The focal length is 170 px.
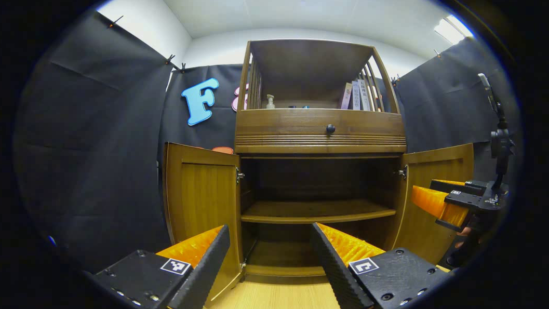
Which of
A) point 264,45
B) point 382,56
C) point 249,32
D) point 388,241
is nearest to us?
point 388,241

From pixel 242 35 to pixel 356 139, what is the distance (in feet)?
6.803

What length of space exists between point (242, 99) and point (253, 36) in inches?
69.15

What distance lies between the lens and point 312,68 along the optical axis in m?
0.792

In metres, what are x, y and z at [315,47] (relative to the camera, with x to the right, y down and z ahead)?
(0.197, -0.590, 0.634)

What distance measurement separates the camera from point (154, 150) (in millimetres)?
800

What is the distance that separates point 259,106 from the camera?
2.859 ft

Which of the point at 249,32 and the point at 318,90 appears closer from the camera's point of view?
the point at 318,90

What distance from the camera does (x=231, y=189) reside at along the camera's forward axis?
0.421 meters

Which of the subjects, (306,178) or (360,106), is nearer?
(360,106)

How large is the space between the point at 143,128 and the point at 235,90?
65.2 centimetres

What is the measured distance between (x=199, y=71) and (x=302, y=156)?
3.688ft

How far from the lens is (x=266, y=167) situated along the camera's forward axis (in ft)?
2.878

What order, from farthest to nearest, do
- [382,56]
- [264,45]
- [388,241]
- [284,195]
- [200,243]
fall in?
[382,56]
[284,195]
[264,45]
[388,241]
[200,243]

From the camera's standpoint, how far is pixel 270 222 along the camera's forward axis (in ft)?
1.469

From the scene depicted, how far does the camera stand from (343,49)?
614mm

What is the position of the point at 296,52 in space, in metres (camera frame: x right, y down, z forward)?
(0.112, -0.580, 0.684)

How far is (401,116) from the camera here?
0.442m

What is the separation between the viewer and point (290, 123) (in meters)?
0.481

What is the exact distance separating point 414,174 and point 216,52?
6.874 ft

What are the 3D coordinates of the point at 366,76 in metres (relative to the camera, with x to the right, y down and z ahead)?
(0.488, -0.470, 0.688)

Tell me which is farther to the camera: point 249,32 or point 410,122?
point 249,32

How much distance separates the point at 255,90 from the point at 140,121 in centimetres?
68.6
